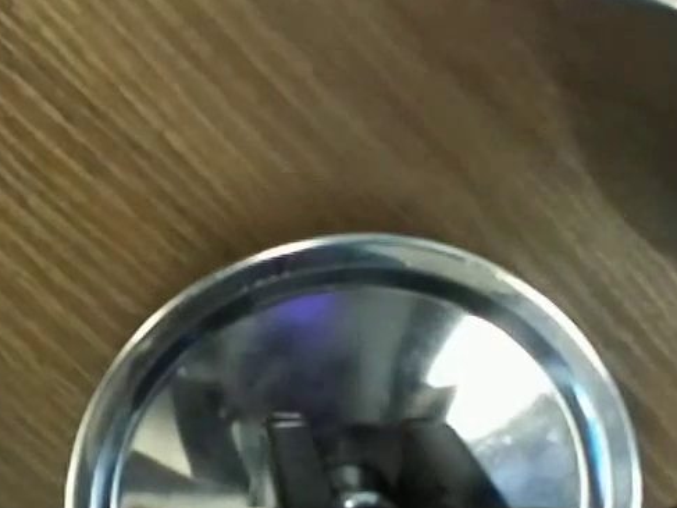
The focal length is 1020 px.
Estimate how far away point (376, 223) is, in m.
0.176
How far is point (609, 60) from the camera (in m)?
0.166
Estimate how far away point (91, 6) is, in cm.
16.9
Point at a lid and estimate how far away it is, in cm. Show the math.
Pixel: (359, 326)
Endpoints: (97, 389), (618, 395)
Size in pixels = sqrt((618 - 97)^2 + (395 - 389)^2) = 521 px
Actual size ≈ 9.1 cm
Distance from the camera = focal length * actual size / size in pixels = 1020 * 9.1 / 521 = 17.8 cm
